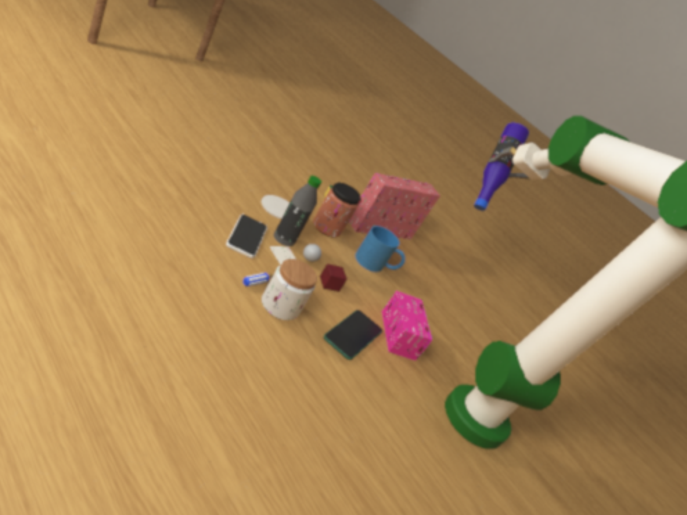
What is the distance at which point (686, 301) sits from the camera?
2.478 metres

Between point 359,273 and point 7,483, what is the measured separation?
36.66 inches

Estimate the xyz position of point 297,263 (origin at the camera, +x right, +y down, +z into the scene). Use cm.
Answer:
(-9.5, 1.3, 123.2)

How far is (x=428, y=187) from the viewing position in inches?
67.21

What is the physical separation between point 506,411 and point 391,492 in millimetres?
310

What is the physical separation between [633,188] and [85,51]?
147.7cm

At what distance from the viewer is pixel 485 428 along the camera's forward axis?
4.022 feet

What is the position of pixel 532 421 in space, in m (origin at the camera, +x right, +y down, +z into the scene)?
(0.420, 0.367, 1.381)

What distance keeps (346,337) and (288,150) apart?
77.7cm

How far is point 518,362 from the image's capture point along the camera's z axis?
1153 mm

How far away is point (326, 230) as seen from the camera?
156.2cm

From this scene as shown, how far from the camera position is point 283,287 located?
3.915ft

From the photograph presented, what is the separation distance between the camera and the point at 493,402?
1.202m

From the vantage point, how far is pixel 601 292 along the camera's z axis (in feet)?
3.374

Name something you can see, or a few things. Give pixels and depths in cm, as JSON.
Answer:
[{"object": "block", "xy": [333, 277], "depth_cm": 137.4}, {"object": "box", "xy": [406, 326], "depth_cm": 130.6}, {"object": "phone", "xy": [352, 334], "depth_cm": 130.0}, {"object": "bottle", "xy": [502, 165], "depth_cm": 150.2}]
